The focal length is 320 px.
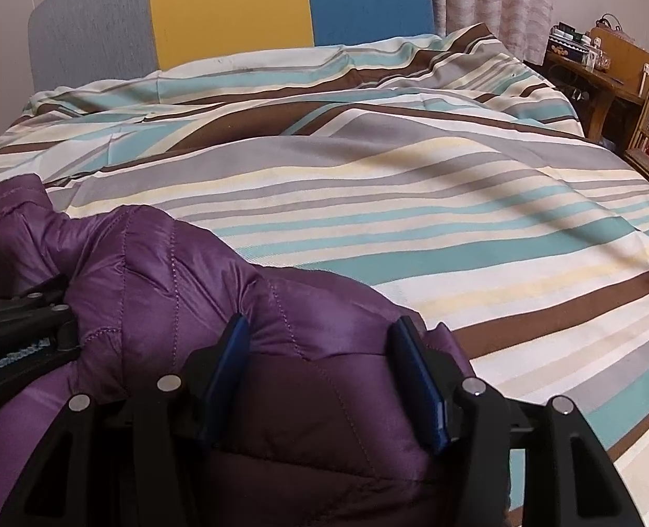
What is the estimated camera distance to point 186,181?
0.224 metres

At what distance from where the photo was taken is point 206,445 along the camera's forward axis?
0.209 feet

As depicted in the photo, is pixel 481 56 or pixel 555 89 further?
pixel 481 56

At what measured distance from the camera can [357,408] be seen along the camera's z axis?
0.088 m

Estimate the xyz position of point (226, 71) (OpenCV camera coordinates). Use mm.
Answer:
(-217, -424, 600)

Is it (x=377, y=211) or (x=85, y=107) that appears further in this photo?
(x=85, y=107)

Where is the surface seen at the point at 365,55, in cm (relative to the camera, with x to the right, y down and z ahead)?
(10.2, -49.7, 65.2)

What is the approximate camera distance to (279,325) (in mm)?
113

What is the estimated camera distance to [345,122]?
238mm

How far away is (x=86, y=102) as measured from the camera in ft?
1.677

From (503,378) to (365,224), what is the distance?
0.380ft

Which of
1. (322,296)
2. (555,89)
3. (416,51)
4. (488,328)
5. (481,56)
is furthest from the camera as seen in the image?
(416,51)

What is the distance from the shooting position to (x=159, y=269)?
113 mm

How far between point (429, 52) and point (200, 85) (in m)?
0.543

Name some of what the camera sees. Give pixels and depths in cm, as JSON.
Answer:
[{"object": "striped bed cover", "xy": [474, 221], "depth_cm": 19.0}]

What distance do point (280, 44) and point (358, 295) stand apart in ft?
2.476

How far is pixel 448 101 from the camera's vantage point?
41.4cm

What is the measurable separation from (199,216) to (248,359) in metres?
0.127
